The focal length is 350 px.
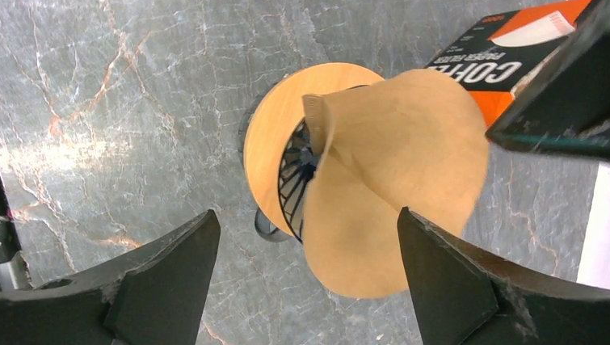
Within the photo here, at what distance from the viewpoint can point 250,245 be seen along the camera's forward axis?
34.1 cm

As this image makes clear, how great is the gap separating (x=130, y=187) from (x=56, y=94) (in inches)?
3.36

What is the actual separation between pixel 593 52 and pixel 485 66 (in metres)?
0.214

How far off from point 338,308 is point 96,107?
0.313m

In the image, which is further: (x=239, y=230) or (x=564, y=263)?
(x=564, y=263)

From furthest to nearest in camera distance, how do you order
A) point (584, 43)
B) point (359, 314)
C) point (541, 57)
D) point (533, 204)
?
point (533, 204) > point (359, 314) > point (541, 57) > point (584, 43)

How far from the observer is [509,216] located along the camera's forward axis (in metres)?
0.462

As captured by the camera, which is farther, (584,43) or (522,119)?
(522,119)

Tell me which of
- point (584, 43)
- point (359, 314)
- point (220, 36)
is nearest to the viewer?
point (584, 43)

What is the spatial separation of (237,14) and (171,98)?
88 mm

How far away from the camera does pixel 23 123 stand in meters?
0.257

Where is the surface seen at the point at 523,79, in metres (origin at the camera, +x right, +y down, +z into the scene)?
(0.153, -0.065, 0.240)

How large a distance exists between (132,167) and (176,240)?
20.8 cm

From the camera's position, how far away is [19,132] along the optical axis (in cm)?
25.7

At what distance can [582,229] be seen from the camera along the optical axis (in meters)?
0.529

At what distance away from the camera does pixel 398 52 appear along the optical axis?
34.8 cm

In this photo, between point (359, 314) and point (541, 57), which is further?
point (359, 314)

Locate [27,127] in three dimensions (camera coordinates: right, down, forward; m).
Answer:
(-0.203, -0.033, 0.258)

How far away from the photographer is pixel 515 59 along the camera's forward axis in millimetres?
268

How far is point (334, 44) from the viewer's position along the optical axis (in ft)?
1.063

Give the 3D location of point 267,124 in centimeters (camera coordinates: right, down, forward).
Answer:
(-2.2, -2.9, 21.1)

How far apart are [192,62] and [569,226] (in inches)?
22.38

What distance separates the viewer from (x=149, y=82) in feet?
0.914
